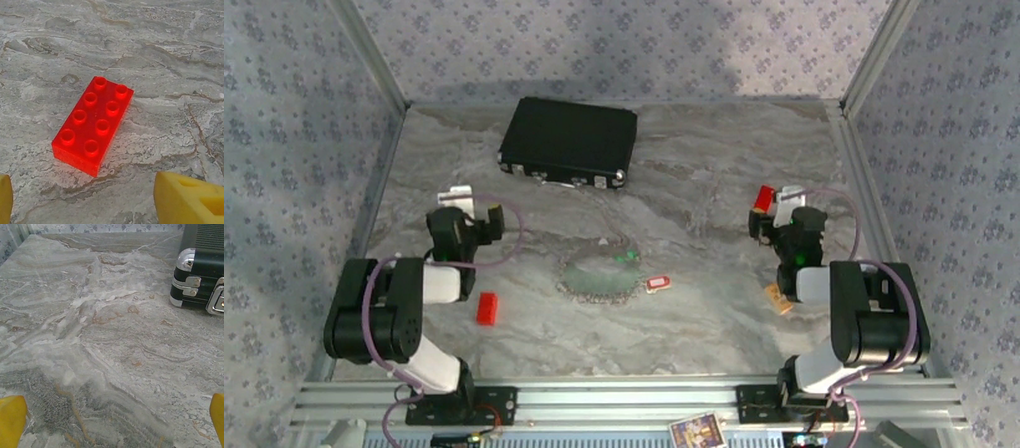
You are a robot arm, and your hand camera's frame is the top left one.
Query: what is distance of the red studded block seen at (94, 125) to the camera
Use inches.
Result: 6.1
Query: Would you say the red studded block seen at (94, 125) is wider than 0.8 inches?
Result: Yes.
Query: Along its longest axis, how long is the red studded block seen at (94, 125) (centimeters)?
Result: 6.4
